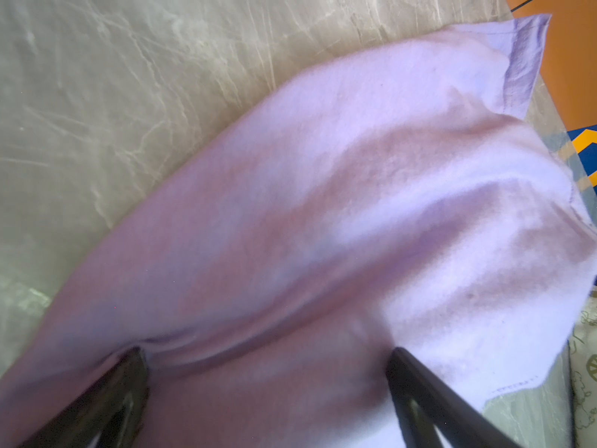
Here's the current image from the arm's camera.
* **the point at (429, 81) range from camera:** 146 mm
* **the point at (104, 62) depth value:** 91 mm
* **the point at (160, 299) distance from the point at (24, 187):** 61 mm
